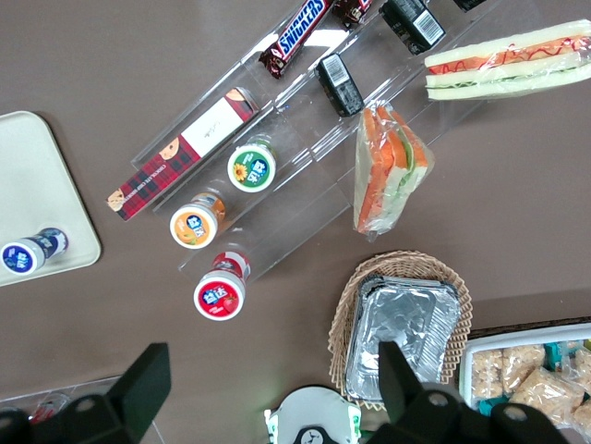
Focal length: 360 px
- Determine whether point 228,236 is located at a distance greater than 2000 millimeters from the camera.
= No.
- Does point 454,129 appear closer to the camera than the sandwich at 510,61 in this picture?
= No.
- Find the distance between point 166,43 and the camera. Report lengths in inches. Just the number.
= 20.7
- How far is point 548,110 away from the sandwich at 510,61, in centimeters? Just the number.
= 28.6
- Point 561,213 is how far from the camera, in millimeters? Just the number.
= 604
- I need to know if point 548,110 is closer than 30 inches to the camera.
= Yes.
